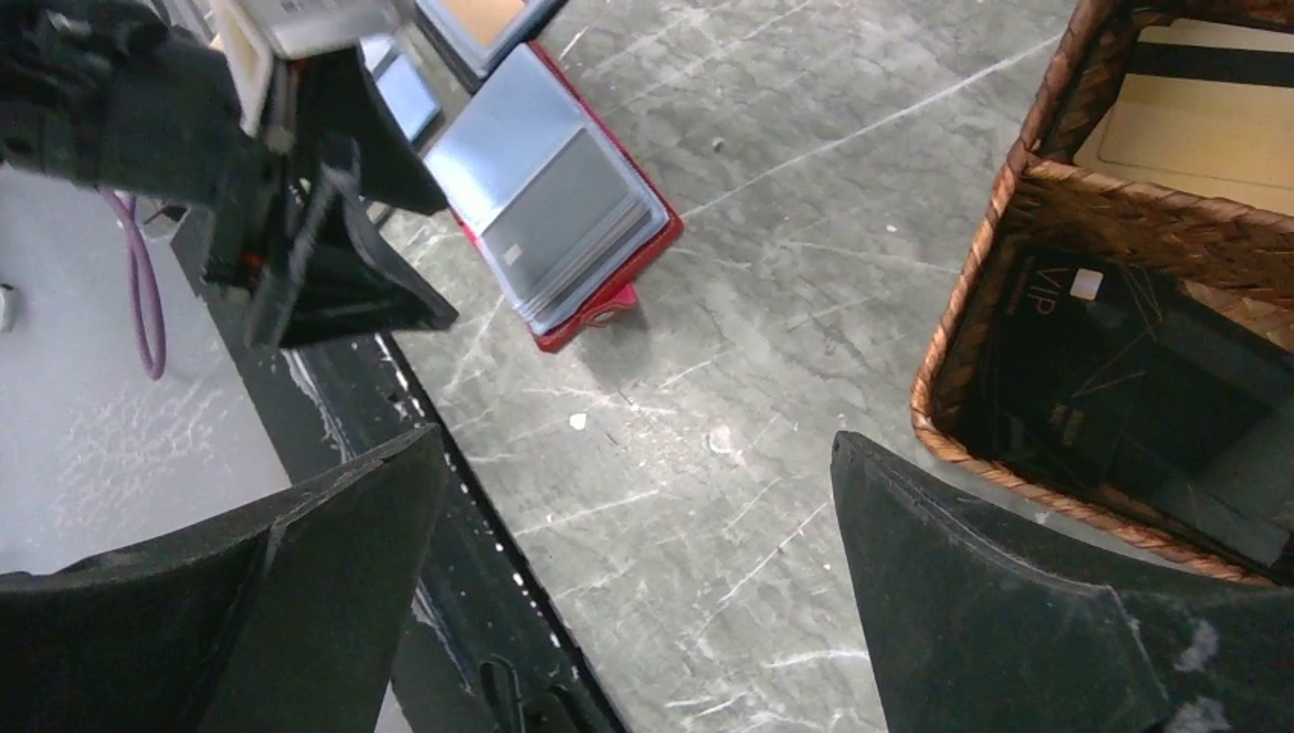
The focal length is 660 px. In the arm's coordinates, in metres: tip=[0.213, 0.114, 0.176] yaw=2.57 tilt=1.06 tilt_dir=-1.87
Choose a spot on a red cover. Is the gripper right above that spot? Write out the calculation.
Red cover: at (612, 298)
Spot straight below the gripper: (810, 448)
Error right in the image ≈ -0.101 m
Error up in the image ≈ 0.079 m
Image right, in the arm's axes = (cos(yaw), sin(yaw)) = (cos(2.57), sin(2.57)) = (-0.841, 0.541)
Image up, in the arm's axes = (-sin(yaw), cos(yaw)) = (-0.541, -0.841)
Move = error right × image right + error up × image up = -0.101 × (-0.841, 0.541) + 0.079 × (-0.541, -0.841) = (0.042, -0.121) m
New position = tip + move = (0.213, 0.114) + (0.042, -0.121) = (0.255, -0.007) m
Length of the move = √(0.042² + (-0.121)²) = 0.128 m
Lined up (within 0.02 m)? 0.128 ≥ 0.02, so no
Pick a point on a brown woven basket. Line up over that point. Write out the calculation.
Brown woven basket: at (1219, 243)
Spot straight below the gripper: (810, 448)
Error right in the image ≈ 0.141 m
Error up in the image ≈ 0.062 m
Image right, in the arm's axes = (cos(yaw), sin(yaw)) = (cos(2.57), sin(2.57)) = (-0.841, 0.541)
Image up, in the arm's axes = (-sin(yaw), cos(yaw)) = (-0.541, -0.841)
Move = error right × image right + error up × image up = 0.141 × (-0.841, 0.541) + 0.062 × (-0.541, -0.841) = (-0.152, 0.024) m
New position = tip + move = (0.213, 0.114) + (-0.152, 0.024) = (0.061, 0.138) m
Length of the move = √((-0.152)² + 0.024²) = 0.154 m
Lined up before the move (within 0.02 m)? 0.154 ≥ 0.02, so no
